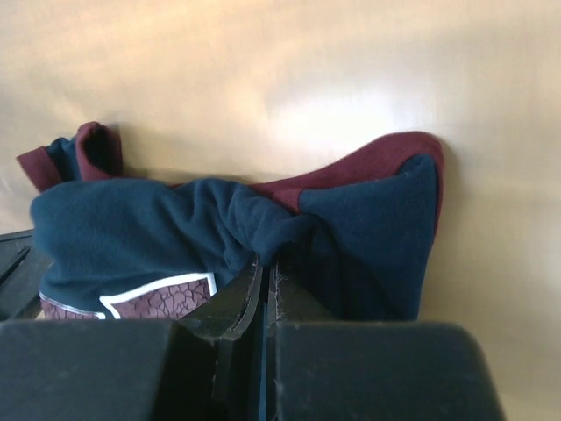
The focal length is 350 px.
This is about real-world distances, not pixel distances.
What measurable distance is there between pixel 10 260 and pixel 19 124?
0.444 ft

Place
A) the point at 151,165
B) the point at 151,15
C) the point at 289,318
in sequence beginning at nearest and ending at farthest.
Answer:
the point at 289,318, the point at 151,15, the point at 151,165

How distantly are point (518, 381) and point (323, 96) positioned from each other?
11.6 centimetres

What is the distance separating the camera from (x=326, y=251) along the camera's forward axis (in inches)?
5.15

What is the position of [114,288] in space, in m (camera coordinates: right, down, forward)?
(-0.086, 0.039, 0.177)

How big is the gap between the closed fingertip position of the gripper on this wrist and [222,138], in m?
0.059

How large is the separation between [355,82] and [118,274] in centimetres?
14.1

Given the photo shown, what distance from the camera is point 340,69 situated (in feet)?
0.396

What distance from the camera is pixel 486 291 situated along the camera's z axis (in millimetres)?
110

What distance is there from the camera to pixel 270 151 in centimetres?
14.5

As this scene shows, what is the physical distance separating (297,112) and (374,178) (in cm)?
4.0

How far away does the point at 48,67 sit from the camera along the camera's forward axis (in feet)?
0.768

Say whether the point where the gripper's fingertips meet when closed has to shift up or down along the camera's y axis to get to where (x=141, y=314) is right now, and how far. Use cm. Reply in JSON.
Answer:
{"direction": "down", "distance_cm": 3.2}

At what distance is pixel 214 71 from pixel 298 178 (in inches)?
2.47

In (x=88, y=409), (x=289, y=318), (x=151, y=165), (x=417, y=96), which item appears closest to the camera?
(x=88, y=409)

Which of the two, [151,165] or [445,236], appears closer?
[445,236]

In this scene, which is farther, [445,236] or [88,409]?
[445,236]

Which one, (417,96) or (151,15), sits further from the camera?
(151,15)

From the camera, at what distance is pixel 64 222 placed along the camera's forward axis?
7.03 inches

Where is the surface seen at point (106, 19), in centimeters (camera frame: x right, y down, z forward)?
(-9.6, -10.6, 18.8)

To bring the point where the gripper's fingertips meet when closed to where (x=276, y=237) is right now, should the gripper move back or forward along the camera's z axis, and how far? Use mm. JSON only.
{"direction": "back", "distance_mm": 21}

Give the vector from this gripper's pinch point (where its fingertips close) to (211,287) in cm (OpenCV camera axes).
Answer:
(-2.8, 1.5, 1.2)

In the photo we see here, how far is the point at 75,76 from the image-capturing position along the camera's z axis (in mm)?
218

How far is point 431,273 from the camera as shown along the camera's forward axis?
0.118 meters

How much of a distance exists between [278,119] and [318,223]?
0.045m

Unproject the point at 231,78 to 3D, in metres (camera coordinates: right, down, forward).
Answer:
(-0.022, -0.058, 0.148)

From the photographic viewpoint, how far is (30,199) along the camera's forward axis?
30.1cm
